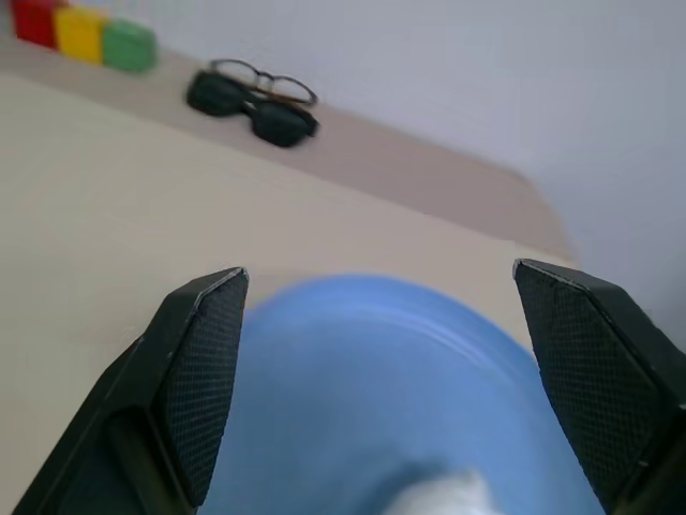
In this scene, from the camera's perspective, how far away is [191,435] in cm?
6.7

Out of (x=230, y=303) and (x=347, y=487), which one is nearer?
(x=230, y=303)

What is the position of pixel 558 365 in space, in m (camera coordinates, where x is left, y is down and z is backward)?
(-0.043, 0.021, -0.082)

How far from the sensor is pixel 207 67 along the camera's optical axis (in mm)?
523

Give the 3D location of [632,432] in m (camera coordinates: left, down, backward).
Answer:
(-0.044, 0.026, -0.063)

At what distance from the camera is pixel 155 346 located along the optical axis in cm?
6.5

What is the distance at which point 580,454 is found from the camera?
0.08 m

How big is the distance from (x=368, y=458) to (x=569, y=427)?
0.388 ft

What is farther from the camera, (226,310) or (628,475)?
(226,310)

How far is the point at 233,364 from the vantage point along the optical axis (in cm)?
9.0

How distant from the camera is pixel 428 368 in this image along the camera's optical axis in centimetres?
23.4

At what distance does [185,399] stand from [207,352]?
10mm

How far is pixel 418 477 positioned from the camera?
7.05 inches

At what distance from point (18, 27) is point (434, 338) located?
0.50 metres

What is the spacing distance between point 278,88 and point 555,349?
521 millimetres

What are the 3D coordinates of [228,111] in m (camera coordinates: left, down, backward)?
(0.114, -0.150, -0.435)

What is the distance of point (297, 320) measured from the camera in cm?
21.9

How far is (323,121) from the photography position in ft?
1.68

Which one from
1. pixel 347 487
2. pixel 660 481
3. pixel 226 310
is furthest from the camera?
pixel 347 487

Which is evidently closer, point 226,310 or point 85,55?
point 226,310

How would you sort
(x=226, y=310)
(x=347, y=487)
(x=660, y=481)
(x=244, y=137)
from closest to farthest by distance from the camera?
1. (x=660, y=481)
2. (x=226, y=310)
3. (x=347, y=487)
4. (x=244, y=137)
